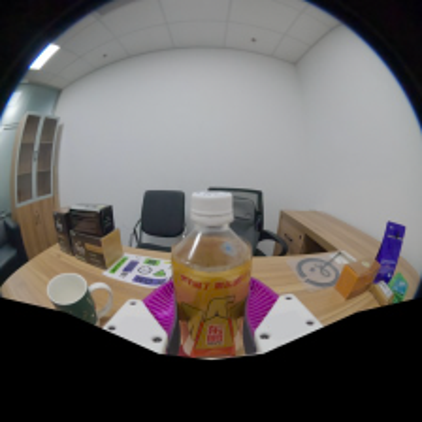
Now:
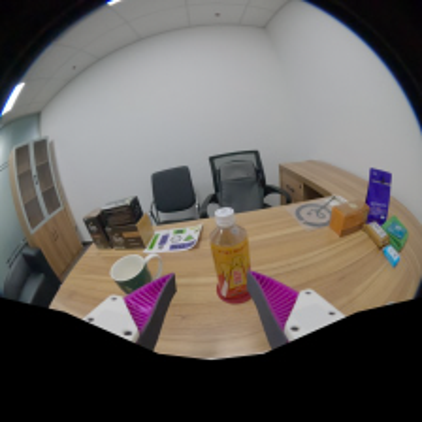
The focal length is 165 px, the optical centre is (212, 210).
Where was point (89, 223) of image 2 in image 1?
[57, 219]
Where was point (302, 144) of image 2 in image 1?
[307, 192]
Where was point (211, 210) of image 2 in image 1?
hidden
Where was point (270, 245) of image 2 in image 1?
hidden
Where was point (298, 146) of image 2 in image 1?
[303, 194]
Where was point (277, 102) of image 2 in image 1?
[291, 145]
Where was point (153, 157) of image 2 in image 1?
[152, 173]
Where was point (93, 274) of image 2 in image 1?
[46, 274]
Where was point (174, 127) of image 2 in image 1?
[181, 147]
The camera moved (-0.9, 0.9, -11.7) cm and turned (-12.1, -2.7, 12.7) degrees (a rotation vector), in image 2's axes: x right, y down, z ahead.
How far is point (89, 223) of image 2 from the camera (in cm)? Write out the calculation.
Match in image 1: (57, 219)
Lens distortion: too large to triangulate
Estimated depth ≈ 49.0 cm
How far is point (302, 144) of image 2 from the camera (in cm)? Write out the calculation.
Match in image 1: (307, 192)
Lens distortion: too large to triangulate
Estimated depth ≈ 149.4 cm
